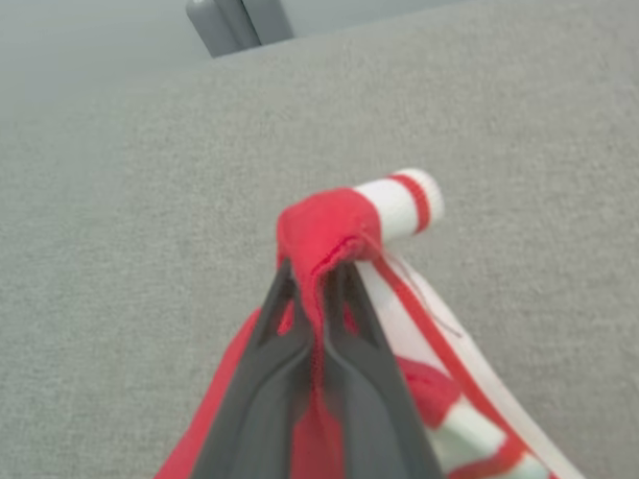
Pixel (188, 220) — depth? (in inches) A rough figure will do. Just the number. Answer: 10
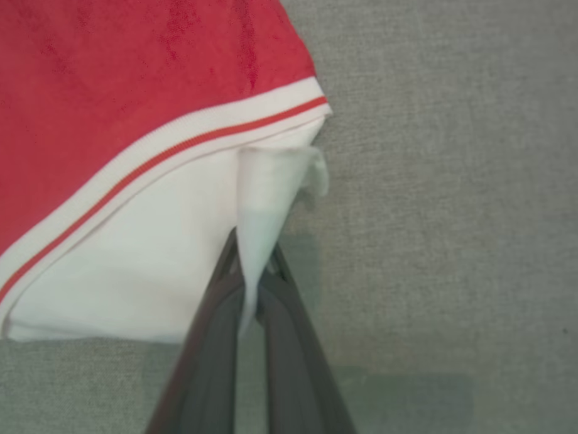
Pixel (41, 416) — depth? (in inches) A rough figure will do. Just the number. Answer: 4
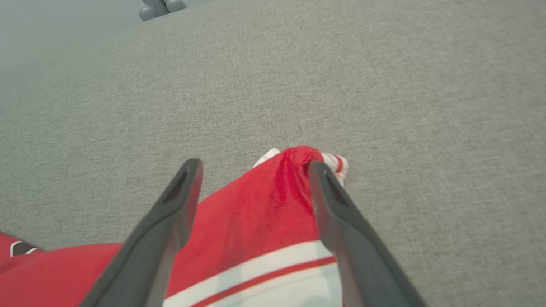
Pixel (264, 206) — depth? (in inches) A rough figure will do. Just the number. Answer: 6
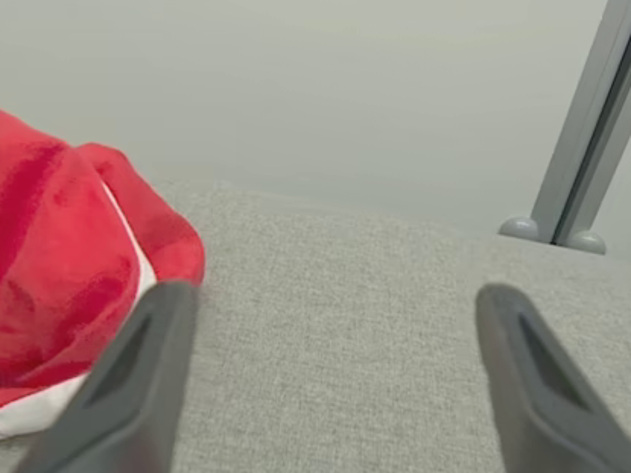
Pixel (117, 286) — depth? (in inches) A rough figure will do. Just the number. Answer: 9
